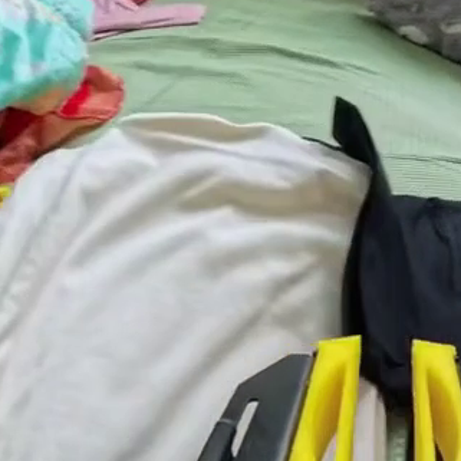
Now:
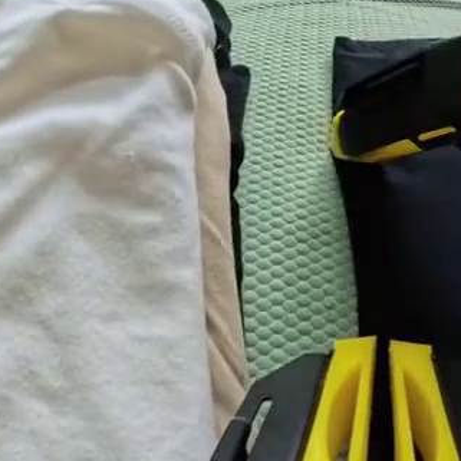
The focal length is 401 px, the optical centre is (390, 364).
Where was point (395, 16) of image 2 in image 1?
out of view
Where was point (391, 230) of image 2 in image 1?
[458, 333]
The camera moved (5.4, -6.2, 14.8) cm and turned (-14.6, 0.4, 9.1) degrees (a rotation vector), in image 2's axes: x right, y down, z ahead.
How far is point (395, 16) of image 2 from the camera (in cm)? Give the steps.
Match in image 1: out of view, so can't triangulate
Depth ≈ 35.7 cm
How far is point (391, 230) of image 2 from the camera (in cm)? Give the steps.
Match in image 1: (458, 333)
Lens distortion: small
Corrected for the turn = (458, 333) rotated by (14.6, -0.4, -9.1) degrees = (444, 215)
Parallax in x = 444 − 391 = 53 px
Pixels from centre = 444 − 390 = 54 px
Depth = (focal length × move right − pixels from centre × move ahead) / parallax = (401 × 5.4 − 54 × 14.8) / 53 = (2165.4 − 799.2) / 53 = 1366.2 / 53 = 25.8 cm
